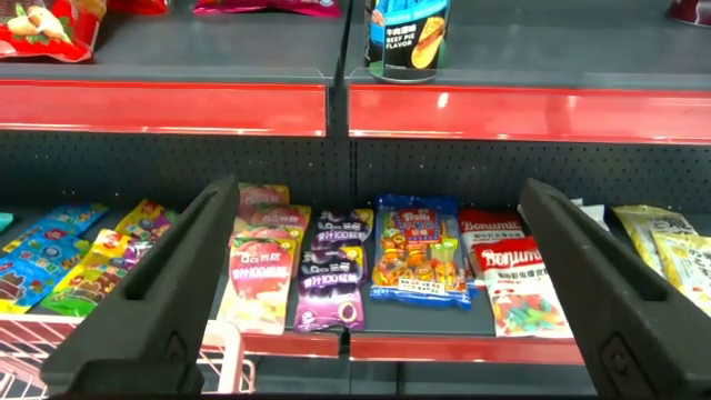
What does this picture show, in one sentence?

It shows a robot gripper's view of store shelves stocked with brightly colored packets of sweets and snacks.

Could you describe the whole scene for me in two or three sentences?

Colorful bags of candy and snacks are arranged on dark store shelves with red front edges. A cylindrical container stands on the upper shelf, while part of a pink basket shows at the lower left. Two black gripper fingers reach into view from the bottom corners.

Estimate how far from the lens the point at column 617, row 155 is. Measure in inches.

The camera sees the point at column 617, row 155 at a depth of 26.5in.

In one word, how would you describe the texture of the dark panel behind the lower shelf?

Perforated

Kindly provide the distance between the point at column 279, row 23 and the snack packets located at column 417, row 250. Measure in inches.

Going straight from the point at column 279, row 23 to the snack packets located at column 417, row 250 covers 16.4in.

